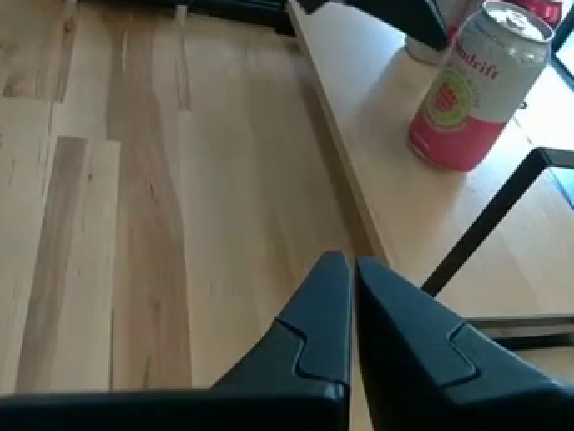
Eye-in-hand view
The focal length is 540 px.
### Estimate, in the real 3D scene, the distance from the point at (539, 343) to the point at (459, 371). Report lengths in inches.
14.8in

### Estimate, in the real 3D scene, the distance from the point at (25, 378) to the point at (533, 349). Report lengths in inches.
12.8in

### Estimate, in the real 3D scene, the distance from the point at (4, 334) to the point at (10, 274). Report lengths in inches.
1.5in

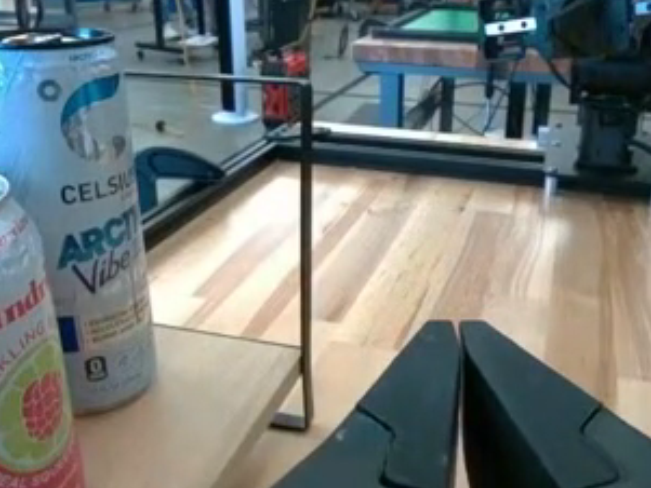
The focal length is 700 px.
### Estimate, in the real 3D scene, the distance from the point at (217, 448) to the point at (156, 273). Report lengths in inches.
11.0in

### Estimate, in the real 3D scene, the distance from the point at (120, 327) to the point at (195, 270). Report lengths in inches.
9.9in

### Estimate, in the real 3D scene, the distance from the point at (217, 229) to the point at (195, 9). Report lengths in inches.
185.7in

